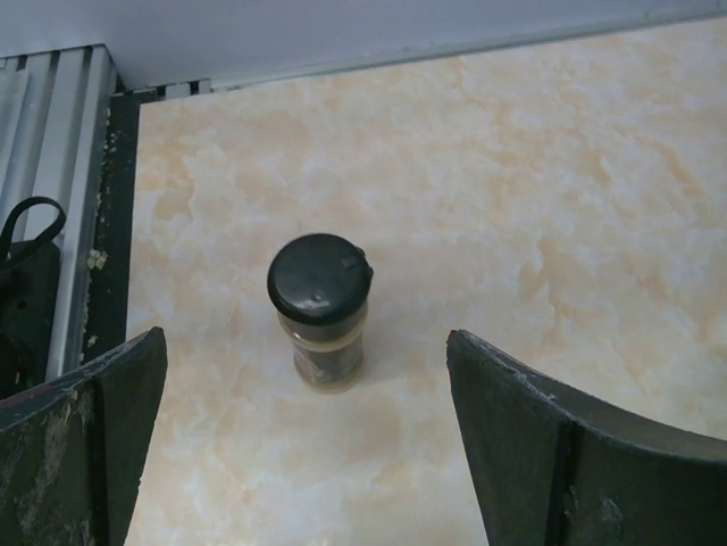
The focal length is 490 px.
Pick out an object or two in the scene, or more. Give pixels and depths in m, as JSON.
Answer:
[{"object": "small black-capped jar", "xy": [319, 307], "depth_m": 0.184}]

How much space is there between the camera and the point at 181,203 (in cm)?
33.9

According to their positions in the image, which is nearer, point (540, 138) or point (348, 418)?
point (348, 418)

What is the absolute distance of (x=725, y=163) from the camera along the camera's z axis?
35.5 centimetres

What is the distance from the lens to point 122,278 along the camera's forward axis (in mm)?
319

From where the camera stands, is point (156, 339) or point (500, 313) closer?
point (156, 339)

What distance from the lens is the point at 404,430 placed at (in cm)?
26.5

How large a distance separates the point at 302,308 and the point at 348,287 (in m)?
0.019

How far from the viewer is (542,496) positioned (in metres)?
0.091

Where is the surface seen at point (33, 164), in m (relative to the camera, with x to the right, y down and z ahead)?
(-0.254, -0.084, 0.354)

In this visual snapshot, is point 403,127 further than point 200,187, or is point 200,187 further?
point 403,127

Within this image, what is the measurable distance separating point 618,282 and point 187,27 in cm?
40.0

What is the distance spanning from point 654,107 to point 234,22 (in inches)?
13.76

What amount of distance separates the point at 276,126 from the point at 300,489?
25.8 cm

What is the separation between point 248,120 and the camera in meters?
0.377

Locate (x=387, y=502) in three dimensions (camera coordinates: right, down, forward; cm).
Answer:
(1.2, 11.5, 24.8)

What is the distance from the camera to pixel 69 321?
29.3 centimetres

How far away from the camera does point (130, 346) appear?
0.121 m
